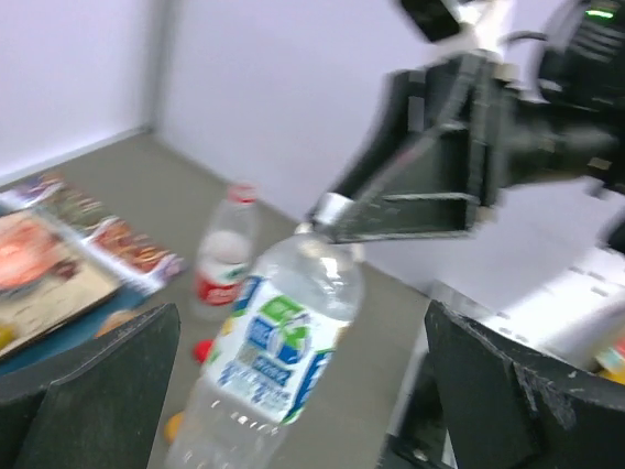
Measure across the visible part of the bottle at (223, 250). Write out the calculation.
Real size ~ 6.4 cm
Endpoints: (201, 245), (250, 258)
Size in pixels = sqrt((250 - 201)**2 + (258 - 245)**2) = 51 px
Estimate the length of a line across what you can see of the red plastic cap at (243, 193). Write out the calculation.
Real size ~ 3.2 cm
Endpoints: (228, 193), (255, 193)
Size in pixels = 255 - 228 = 27 px
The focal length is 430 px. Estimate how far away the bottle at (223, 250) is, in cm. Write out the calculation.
Depth = focal length * real size / size in pixels = 430 * 6.4 / 51 = 54.0 cm
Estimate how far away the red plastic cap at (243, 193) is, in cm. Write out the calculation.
Depth = focal length * real size / size in pixels = 430 * 3.2 / 27 = 51.0 cm
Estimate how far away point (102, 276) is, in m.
0.591
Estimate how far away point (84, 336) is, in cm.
52.8
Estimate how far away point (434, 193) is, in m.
0.244
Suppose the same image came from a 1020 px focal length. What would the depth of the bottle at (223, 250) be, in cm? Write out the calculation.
Depth = focal length * real size / size in pixels = 1020 * 6.4 / 51 = 128.0 cm
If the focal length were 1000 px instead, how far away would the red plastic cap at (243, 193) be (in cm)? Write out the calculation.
Depth = focal length * real size / size in pixels = 1000 * 3.2 / 27 = 118.5 cm
